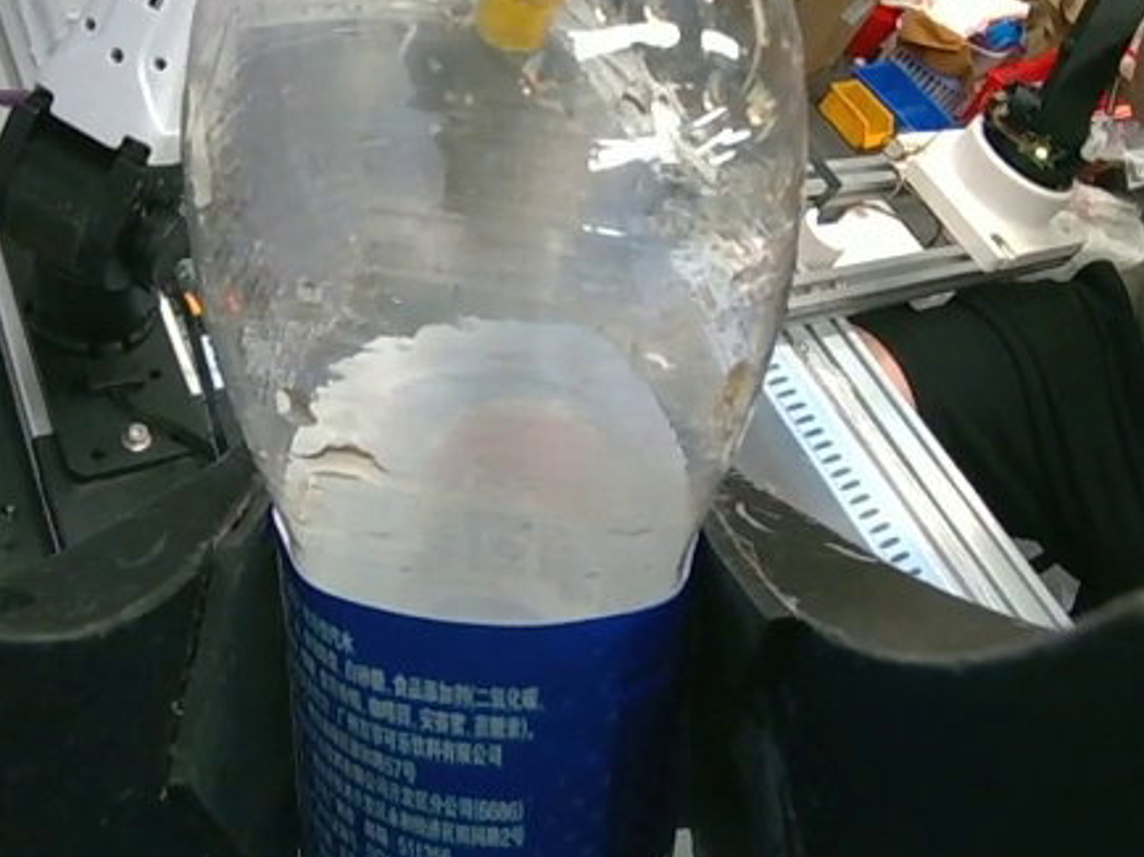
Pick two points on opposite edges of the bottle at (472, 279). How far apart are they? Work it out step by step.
Actual size ~ 4.9 cm
Edge pixels: (201, 279), (786, 279)
Apparent size = 786 - 201 = 585 px
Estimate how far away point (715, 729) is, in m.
0.093
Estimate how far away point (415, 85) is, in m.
0.074
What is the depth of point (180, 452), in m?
0.532
